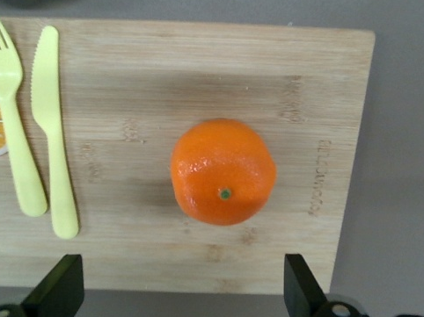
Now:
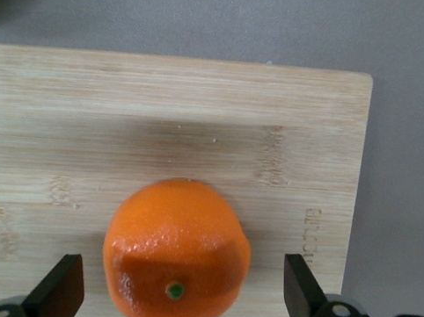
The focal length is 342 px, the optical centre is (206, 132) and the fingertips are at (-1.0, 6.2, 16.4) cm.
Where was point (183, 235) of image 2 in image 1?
[229, 156]
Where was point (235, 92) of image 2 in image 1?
[263, 50]
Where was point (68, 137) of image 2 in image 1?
[135, 89]
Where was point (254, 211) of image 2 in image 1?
[278, 142]
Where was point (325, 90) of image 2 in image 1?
[335, 46]
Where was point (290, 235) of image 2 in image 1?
[306, 161]
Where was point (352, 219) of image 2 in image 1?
[355, 147]
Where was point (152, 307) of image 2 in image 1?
[208, 205]
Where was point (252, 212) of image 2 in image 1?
[276, 143]
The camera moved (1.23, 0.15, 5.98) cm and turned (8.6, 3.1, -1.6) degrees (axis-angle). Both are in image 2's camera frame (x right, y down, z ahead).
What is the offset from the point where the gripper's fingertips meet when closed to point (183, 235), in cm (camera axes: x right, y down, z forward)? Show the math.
In image 1: (229, 156)
Lens distortion: small
Without the rotation = (229, 156) rotated by (-8.6, -3.1, 1.6) degrees = (209, 209)
Shift in x = 209 - 183 = 26 px
Pixels from centre = 209 - 206 = 3 px
Depth = (focal length * move right - pixels from centre * move ahead) / shift = (342 * 1.23 - 3 * 5.98) / 26 = (420.66 - 17.94) / 26 = 402.72 / 26 = 15.5 cm
Right of the camera = (x - centre x) * depth / focal length = (183 - 206) * 15.5 / 342 = -1.0 cm
Down from the camera = (y - centre y) * depth / focal length = (235 - 132) * 15.5 / 342 = 4.7 cm
From the fingertips = (right, down, depth) - fingertips = (-1.0, 4.7, 15.5) - (-1.0, 6.2, 16.4) = (0.0, -1.5, -0.9) cm
If I closed now, would that point be between the fingertips? maybe
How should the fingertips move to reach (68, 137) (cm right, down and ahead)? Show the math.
In image 1: (135, 89)
Lens distortion: small
Without the rotation = (135, 89) rotated by (-8.6, -3.1, 1.6) degrees = (117, 138)
Shift in x = 117 - 68 = 49 px
Pixels from centre = 117 - 206 = -89 px
Depth = (focal length * move right - pixels from centre * move ahead) / shift = (342 * 1.23 - (-89) * 5.98) / 49 = (420.66 - (-532.22)) / 49 = 952.88 / 49 = 19.4 cm
Right of the camera = (x - centre x) * depth / focal length = (68 - 206) * 19.4 / 342 = -7.8 cm
Down from the camera = (y - centre y) * depth / focal length = (137 - 132) * 19.4 / 342 = 0.3 cm
From the fingertips = (right, down, depth) - fingertips = (-7.8, 0.3, 19.4) - (-1.0, 6.2, 16.4) = (-6.8, -5.9, 3.0) cm
If I closed now, would that point be between the fingertips? no
